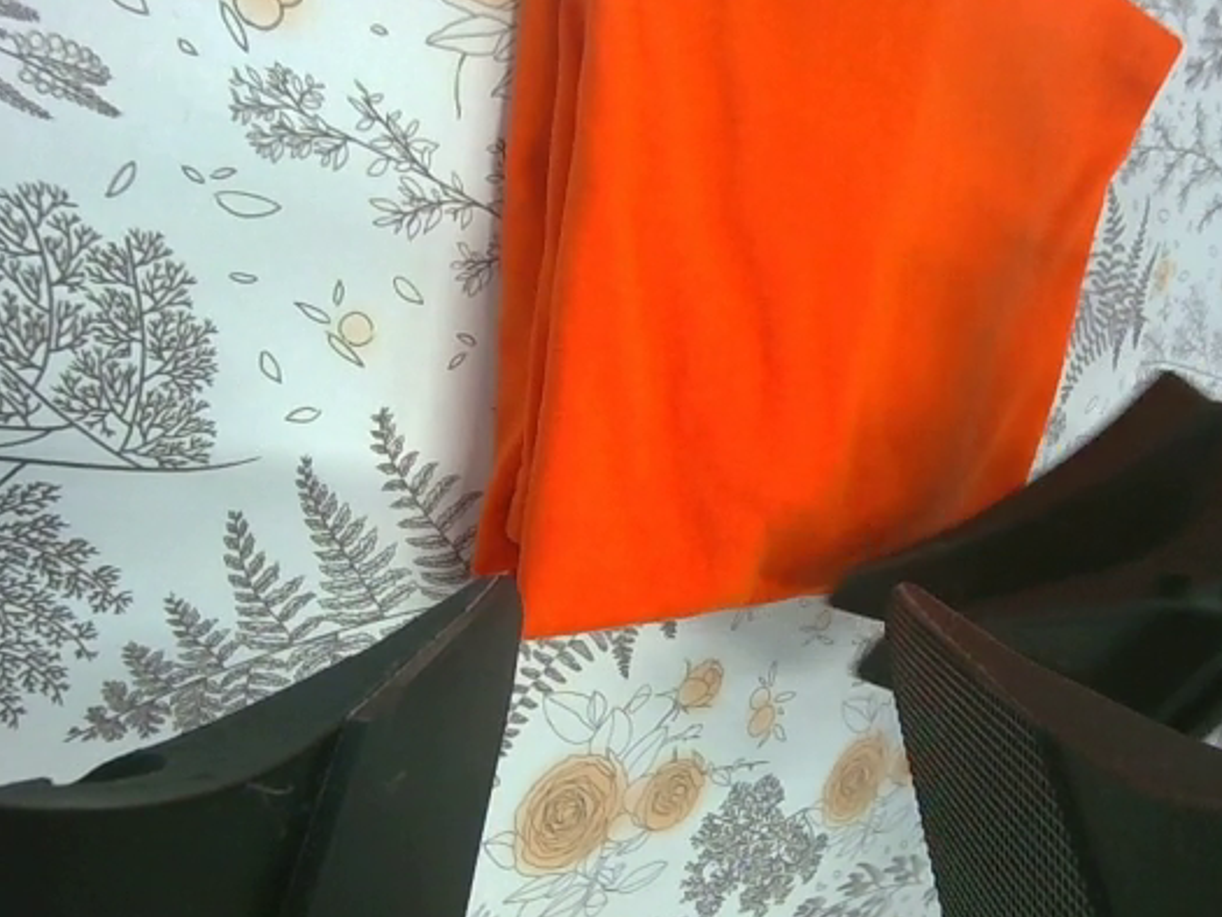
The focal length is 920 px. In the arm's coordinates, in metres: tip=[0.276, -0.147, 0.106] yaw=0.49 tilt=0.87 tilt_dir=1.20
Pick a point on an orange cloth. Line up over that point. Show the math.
Orange cloth: pixel (818, 154)
Where the gripper would land: (432, 463)
Error right in the image ~ 0.091 m
Error up in the image ~ 0.069 m
Image right, in the arm's axes = (cos(yaw), sin(yaw)) = (cos(0.49), sin(0.49)) = (0.882, 0.471)
Image up, in the arm's axes = (-sin(yaw), cos(yaw)) = (-0.471, 0.882)
Move = error right * image right + error up * image up = 0.091 * (0.882, 0.471) + 0.069 * (-0.471, 0.882) = (0.048, 0.104) m
Target = tip + move = (0.276, -0.147) + (0.048, 0.104) = (0.324, -0.043) m
Distance to move = sqrt(0.048**2 + 0.104**2) = 0.115 m
Lined up to begin with (within 0.02 m)? 0.115 >= 0.02, so no
